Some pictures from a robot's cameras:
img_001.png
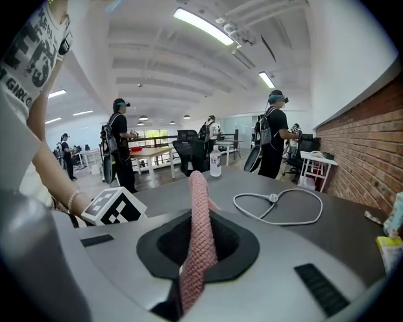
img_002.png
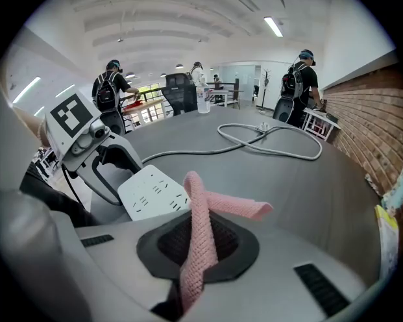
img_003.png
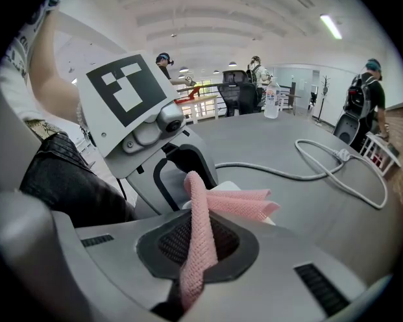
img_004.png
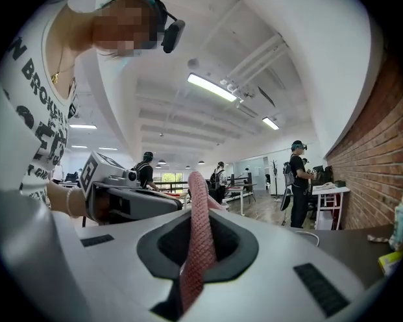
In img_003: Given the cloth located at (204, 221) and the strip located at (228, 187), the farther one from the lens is the strip.
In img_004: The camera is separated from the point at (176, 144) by 5.62 m.
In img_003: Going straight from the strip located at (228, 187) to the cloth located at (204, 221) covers 0.07 m.
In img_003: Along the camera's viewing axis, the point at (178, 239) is 0.06 m out.
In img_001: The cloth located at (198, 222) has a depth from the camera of 0.08 m.
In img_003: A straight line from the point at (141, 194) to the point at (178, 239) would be 0.06 m long.
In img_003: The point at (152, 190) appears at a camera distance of 0.10 m.
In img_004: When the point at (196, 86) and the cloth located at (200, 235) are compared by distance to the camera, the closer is the cloth located at (200, 235).
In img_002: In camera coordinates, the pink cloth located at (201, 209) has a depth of 0.08 m.
